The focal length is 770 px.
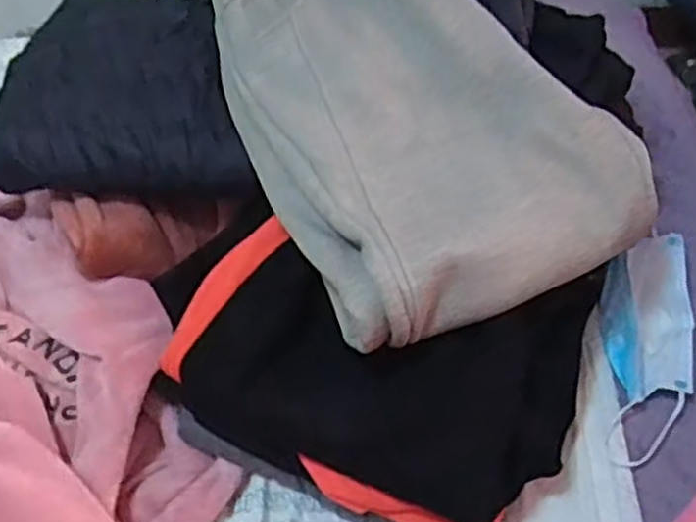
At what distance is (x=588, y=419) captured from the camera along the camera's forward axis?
0.654 meters

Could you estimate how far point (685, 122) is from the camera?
85.2 cm

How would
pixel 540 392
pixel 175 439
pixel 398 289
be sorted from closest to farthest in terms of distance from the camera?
pixel 398 289 < pixel 540 392 < pixel 175 439

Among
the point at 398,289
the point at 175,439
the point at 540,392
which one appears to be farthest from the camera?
the point at 175,439

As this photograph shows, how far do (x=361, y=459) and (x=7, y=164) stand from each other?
1.370 feet

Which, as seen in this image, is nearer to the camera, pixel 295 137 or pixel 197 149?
pixel 295 137

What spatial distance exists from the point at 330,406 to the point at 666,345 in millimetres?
307

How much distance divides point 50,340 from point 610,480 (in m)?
0.481

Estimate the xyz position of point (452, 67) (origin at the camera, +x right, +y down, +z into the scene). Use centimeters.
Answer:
(8.8, -16.2, 63.4)

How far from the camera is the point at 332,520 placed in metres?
0.645

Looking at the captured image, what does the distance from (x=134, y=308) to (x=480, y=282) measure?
301mm

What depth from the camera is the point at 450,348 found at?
58.1cm

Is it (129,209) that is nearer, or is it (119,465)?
(119,465)

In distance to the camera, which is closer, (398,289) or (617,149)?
(398,289)

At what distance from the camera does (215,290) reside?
636 mm

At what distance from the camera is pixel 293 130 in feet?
2.052

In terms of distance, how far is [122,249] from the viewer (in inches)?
26.92

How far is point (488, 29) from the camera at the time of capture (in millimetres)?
643

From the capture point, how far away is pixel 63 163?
27.58 inches

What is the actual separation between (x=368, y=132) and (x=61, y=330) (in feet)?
1.017

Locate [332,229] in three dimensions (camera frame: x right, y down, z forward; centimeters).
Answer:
(-1.1, -2.4, 58.4)

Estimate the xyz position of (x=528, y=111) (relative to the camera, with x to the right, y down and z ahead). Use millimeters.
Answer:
(149, -123, 622)

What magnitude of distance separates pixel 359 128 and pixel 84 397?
0.316 metres
